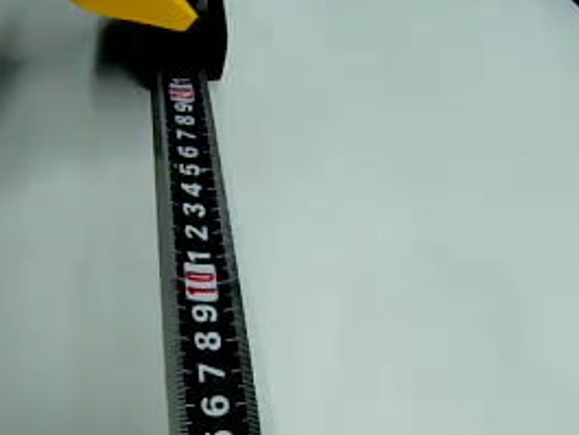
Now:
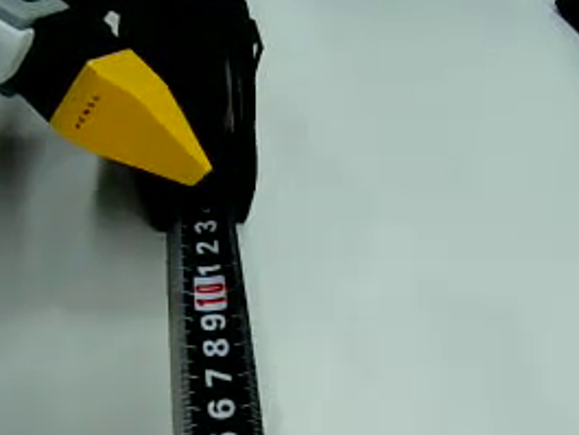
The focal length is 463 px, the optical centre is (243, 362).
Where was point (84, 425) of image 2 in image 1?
[76, 246]
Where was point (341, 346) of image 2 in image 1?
[301, 175]
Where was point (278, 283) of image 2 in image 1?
[246, 133]
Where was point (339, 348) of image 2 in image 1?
[299, 177]
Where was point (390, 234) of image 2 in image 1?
[343, 100]
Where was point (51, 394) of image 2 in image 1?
[48, 227]
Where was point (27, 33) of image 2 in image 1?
out of view
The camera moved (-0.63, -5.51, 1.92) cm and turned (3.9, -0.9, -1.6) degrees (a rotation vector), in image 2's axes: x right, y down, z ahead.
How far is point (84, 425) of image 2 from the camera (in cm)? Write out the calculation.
In image 1: (76, 246)
Lens distortion: too large to triangulate
Depth by eye ~ 14.6 cm
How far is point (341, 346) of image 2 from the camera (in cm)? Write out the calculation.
In image 1: (301, 175)
Lens distortion: too large to triangulate
Depth by eye ~ 15.4 cm
